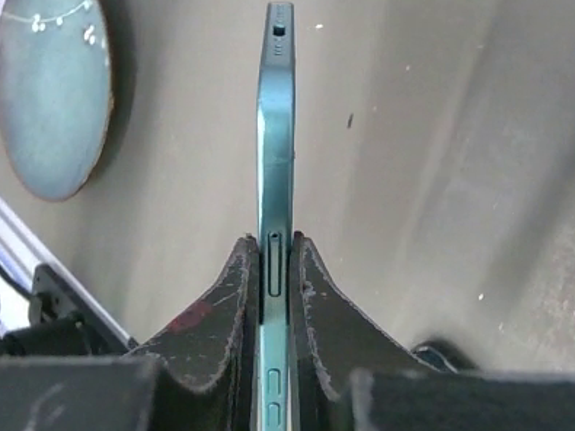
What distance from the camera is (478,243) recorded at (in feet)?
0.892

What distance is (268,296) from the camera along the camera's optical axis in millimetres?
105

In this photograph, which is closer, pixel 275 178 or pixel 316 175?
pixel 275 178

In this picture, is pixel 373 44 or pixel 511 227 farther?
pixel 373 44

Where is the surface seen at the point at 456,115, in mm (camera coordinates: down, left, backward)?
(-48, -81, -271)

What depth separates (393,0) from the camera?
0.285 metres

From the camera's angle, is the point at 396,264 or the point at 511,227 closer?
the point at 511,227

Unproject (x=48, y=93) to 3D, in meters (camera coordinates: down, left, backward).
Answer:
(-0.111, 0.218, -0.515)

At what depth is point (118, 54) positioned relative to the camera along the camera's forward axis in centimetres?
45.2

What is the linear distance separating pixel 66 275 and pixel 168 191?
0.185 metres

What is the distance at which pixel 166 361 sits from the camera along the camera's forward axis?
0.245 feet

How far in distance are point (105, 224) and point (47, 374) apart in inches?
18.83

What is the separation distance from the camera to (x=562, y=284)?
0.248 metres

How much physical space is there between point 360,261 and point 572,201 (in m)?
0.117

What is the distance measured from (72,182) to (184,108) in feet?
0.456

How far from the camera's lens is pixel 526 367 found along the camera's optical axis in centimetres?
26.4

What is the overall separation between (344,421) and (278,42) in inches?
4.13

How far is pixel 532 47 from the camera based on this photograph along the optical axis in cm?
24.3

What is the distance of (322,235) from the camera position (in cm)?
33.5

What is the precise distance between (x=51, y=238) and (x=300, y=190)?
32.6 cm

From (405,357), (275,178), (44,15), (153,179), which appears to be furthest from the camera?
(44,15)

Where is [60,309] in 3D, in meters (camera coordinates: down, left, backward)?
(0.087, 0.211, -0.538)

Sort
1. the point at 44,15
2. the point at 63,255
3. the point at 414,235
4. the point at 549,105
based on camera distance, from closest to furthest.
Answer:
the point at 549,105, the point at 414,235, the point at 44,15, the point at 63,255
